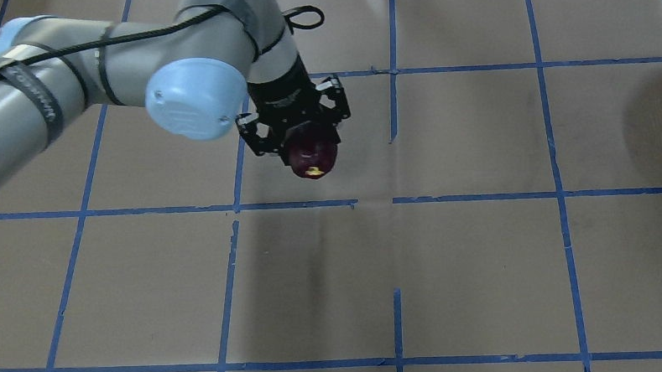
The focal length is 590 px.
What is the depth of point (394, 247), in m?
0.855
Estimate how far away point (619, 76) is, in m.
0.950
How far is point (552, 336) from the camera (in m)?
0.790
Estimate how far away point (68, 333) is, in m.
0.830
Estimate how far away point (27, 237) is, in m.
0.895
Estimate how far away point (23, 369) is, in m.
0.808
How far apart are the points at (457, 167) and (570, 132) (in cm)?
18.7
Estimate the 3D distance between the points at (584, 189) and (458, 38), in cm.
33.7
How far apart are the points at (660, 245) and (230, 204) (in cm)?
63.4
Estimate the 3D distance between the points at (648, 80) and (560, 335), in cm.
45.1
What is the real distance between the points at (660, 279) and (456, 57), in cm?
47.4
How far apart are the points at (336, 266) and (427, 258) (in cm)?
13.1
